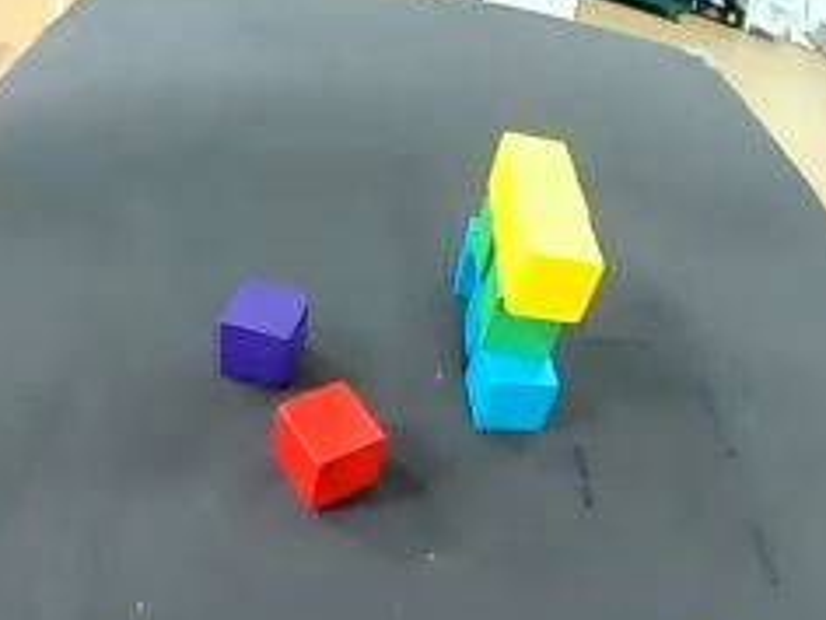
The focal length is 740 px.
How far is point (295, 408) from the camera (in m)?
0.268
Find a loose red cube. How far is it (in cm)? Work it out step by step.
Position in the image: (327, 443)
Opposite edges: (299, 392), (360, 494)
Span in pixels = √((360 − 299)² + (494 − 392)²) = 119 px
Physical span ≈ 4.4 cm
Distance from the camera = focal length × physical span ÷ span in pixels = 740 × 4.4 ÷ 119 = 27.4 cm
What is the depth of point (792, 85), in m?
3.322
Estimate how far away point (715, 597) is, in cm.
28.6
